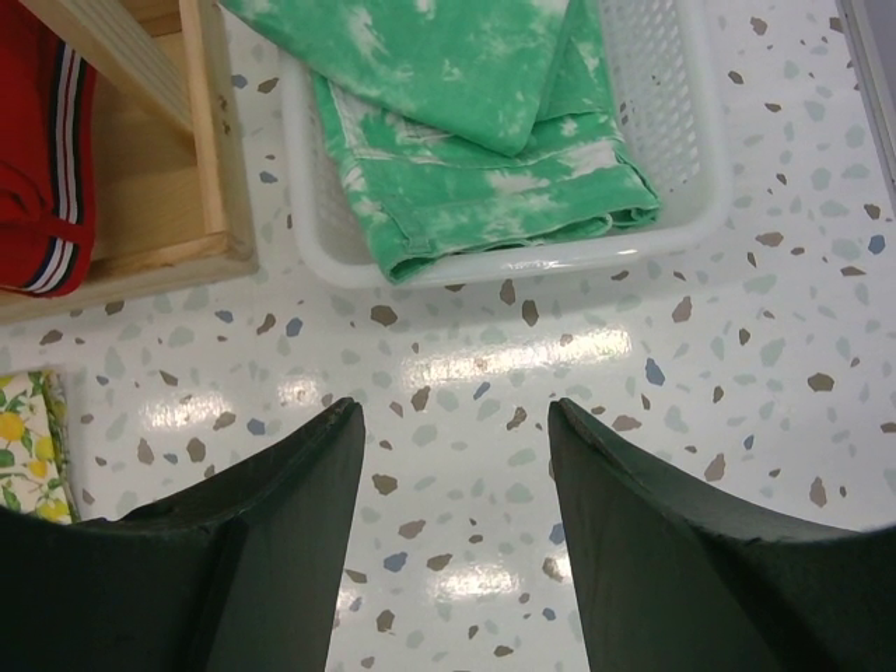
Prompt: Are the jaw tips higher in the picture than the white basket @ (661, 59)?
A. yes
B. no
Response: B. no

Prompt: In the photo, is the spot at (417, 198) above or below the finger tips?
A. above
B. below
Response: A. above

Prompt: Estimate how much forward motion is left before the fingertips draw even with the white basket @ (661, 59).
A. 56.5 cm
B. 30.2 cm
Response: B. 30.2 cm

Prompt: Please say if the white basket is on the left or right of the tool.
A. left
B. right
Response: B. right

